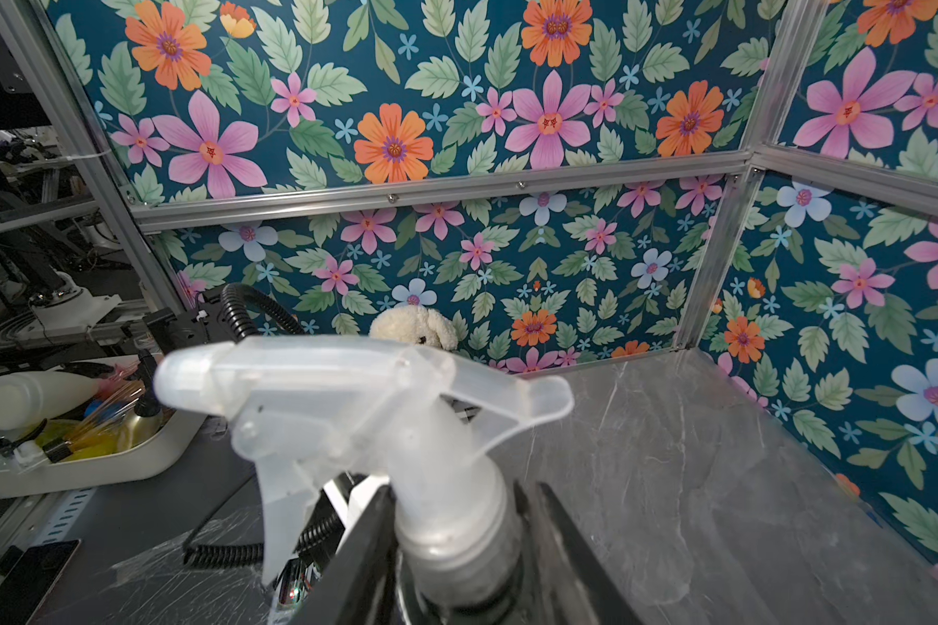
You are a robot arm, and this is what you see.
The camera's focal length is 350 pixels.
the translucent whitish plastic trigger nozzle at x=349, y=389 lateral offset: left 24 millimetres
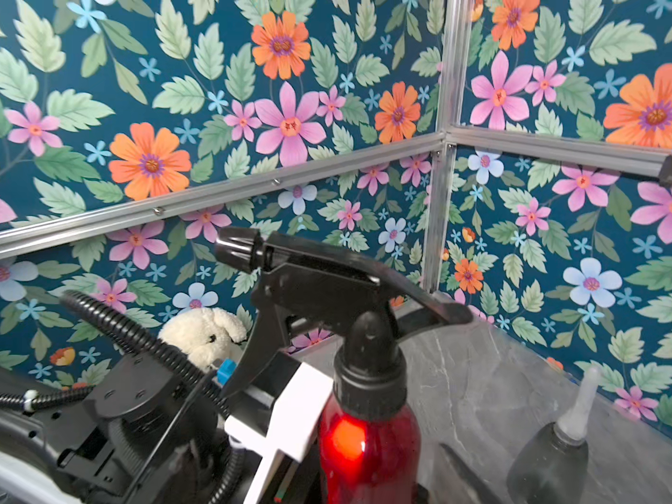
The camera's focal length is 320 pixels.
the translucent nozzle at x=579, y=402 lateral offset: right 327 millimetres
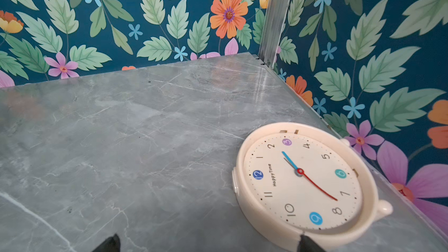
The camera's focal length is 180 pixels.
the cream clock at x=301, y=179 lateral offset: right 91 millimetres
